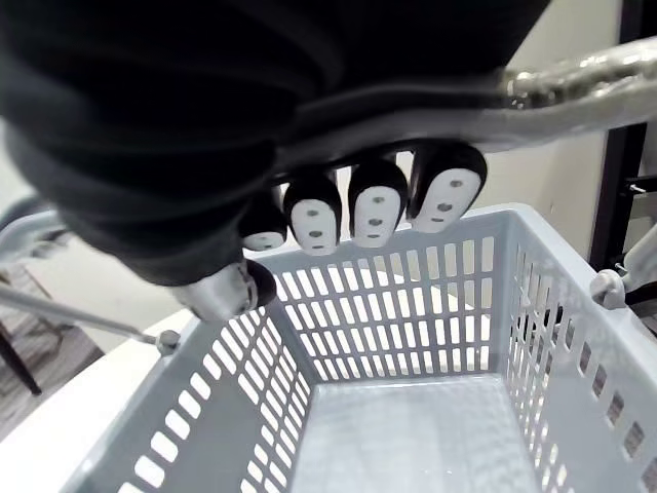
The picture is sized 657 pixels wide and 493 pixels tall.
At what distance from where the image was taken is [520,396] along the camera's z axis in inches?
10.14

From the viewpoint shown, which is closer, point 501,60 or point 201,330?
point 501,60

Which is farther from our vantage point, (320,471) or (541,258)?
(320,471)

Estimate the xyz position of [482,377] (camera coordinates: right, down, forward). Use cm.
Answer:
(16.5, 12.1, 31.5)

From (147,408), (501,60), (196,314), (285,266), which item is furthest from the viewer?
(285,266)

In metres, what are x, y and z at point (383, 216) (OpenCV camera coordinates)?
(0.018, -0.012, 0.090)

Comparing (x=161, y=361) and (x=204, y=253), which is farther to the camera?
(x=161, y=361)

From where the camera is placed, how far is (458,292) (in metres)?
0.285

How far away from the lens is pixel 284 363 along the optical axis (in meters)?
0.328

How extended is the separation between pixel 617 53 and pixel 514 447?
0.954ft

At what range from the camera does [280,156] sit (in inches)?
2.82

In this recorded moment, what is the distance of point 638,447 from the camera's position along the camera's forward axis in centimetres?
10.0

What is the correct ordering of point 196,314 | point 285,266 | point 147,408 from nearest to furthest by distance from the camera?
1. point 196,314
2. point 147,408
3. point 285,266

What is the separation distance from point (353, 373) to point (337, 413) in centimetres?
4.6

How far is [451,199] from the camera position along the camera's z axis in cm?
8.6

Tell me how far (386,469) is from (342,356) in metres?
0.110

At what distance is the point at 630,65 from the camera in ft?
0.224

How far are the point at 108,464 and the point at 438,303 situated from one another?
10.29 inches

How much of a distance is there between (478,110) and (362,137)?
26mm

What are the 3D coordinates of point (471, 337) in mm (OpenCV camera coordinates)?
(148, 78, 304)

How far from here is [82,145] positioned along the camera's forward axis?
0.049 meters

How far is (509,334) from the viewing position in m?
0.263

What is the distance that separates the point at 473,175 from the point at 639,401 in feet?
0.314
